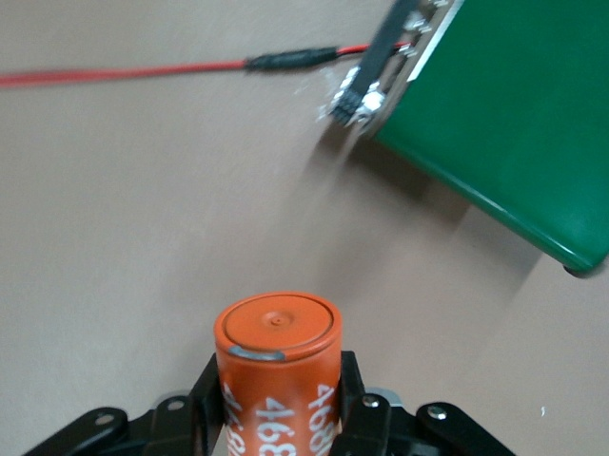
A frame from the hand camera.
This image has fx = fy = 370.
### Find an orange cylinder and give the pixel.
x=278, y=366

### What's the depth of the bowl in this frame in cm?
I'd need a view that shows the bowl, and this one doesn't.

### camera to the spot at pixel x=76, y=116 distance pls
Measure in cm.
22.9 centimetres.

